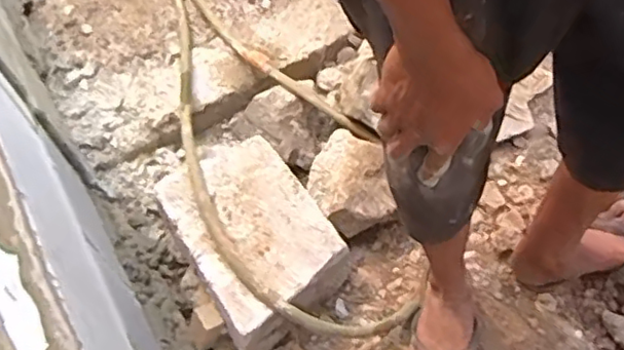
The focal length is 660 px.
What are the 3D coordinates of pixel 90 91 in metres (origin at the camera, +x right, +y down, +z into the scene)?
(-0.402, -0.152, 1.255)

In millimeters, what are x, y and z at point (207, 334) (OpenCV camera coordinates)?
(-151, 232, 973)

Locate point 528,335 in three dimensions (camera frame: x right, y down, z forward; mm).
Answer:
(311, 230, 917)

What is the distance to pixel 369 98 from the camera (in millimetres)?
1046

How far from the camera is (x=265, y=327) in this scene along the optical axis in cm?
90.0

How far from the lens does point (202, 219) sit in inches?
37.95

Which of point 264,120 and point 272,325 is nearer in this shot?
point 272,325

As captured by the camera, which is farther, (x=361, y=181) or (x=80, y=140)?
(x=80, y=140)

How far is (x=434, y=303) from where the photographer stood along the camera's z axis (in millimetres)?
895

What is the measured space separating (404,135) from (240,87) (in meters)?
0.732

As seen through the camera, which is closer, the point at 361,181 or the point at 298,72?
the point at 361,181

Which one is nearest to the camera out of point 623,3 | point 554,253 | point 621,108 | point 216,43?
point 623,3

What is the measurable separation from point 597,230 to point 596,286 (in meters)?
0.086

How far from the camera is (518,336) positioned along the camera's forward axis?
3.017 feet

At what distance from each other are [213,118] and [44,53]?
372mm

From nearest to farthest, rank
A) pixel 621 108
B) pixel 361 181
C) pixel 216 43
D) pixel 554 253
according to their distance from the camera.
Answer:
pixel 621 108
pixel 554 253
pixel 361 181
pixel 216 43

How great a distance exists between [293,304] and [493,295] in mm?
296

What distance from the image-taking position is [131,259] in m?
1.054

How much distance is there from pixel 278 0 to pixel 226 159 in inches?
17.77

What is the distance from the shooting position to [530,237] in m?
0.841

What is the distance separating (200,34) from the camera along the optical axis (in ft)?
4.390

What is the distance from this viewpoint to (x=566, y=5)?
49.7cm

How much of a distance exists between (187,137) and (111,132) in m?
0.194
